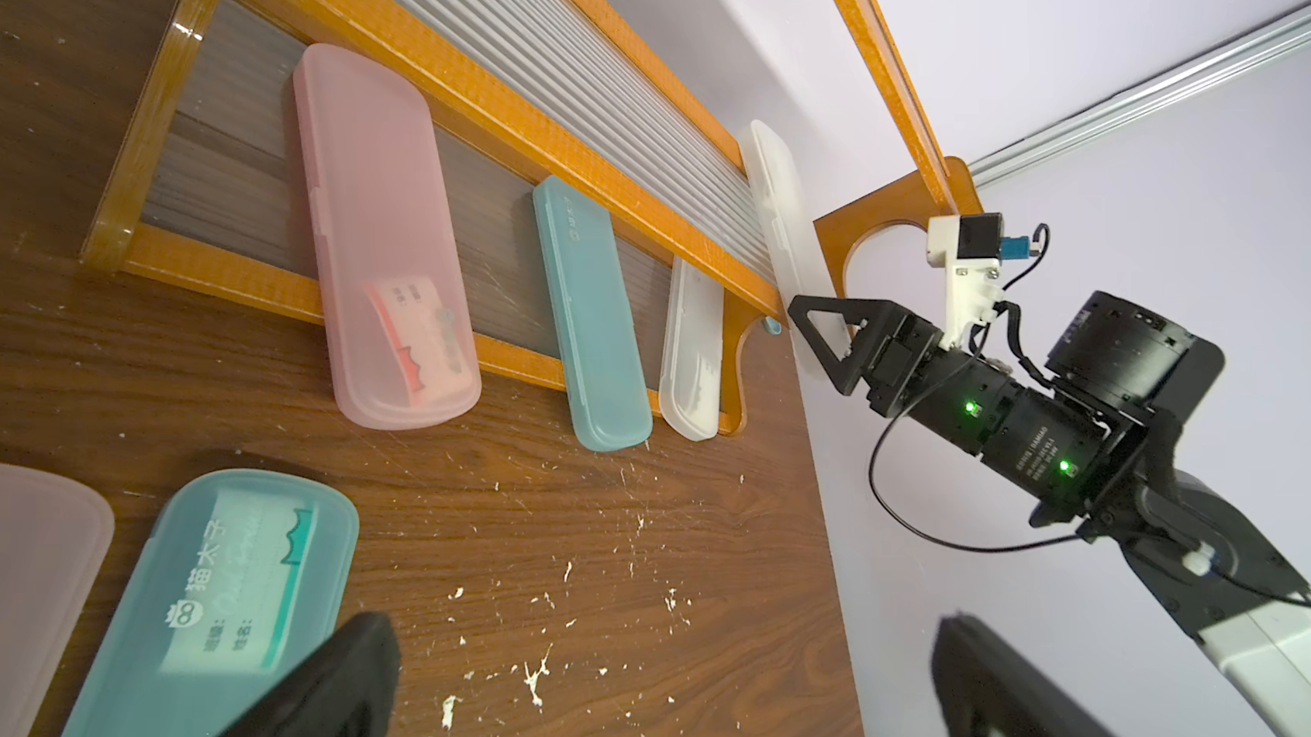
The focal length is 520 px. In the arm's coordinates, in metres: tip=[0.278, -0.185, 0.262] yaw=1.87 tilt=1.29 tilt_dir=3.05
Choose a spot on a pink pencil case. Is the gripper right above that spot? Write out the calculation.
Pink pencil case: at (404, 362)
Where the gripper would land: (221, 682)
Offset right in the picture ≈ 0.017 m
Offset up in the picture ≈ 0.136 m
Picture right, in the arm's axes = (cos(yaw), sin(yaw)) = (cos(1.87), sin(1.87)) = (-0.295, 0.956)
Picture up, in the arm's axes = (-sin(yaw), cos(yaw)) = (-0.956, -0.295)
Move = offset right × picture right + offset up × picture up = 0.017 × (-0.295, 0.956) + 0.136 × (-0.956, -0.295) = (-0.135, -0.024) m
Target = tip + move = (0.278, -0.185) + (-0.135, -0.024) = (0.143, -0.209) m
Length of the move = √((-0.135)² + (-0.024)²) = 0.137 m
Lined up (within 0.02 m)? 0.137 ≥ 0.02, so no
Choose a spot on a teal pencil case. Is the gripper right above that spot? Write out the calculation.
Teal pencil case: at (605, 388)
Where the gripper would land: (221, 682)
Offset right in the picture ≈ 0.164 m
Offset up in the picture ≈ 0.187 m
Picture right, in the arm's axes = (cos(yaw), sin(yaw)) = (cos(1.87), sin(1.87)) = (-0.295, 0.956)
Picture up, in the arm's axes = (-sin(yaw), cos(yaw)) = (-0.956, -0.295)
Move = offset right × picture right + offset up × picture up = 0.164 × (-0.295, 0.956) + 0.187 × (-0.956, -0.295) = (-0.227, 0.102) m
Target = tip + move = (0.278, -0.185) + (-0.227, 0.102) = (0.051, -0.083) m
Length of the move = √((-0.227)² + 0.102²) = 0.249 m
Lined up (within 0.02 m)? 0.249 ≥ 0.02, so no
